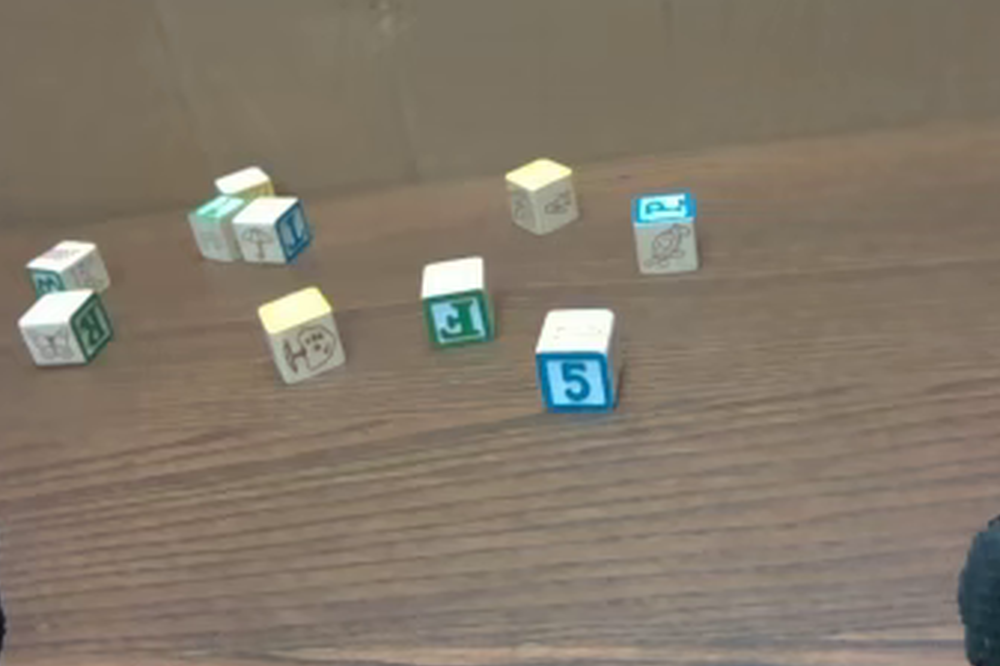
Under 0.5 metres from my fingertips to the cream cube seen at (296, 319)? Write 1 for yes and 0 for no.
1

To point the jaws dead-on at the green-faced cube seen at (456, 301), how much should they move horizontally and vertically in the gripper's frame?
Go 2.4 centimetres left and 15.7 centimetres down.

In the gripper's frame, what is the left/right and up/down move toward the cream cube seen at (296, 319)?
You'd move 9.9 centimetres left and 16.5 centimetres down.

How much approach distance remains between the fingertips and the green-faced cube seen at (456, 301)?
That'd be 32.3 centimetres.

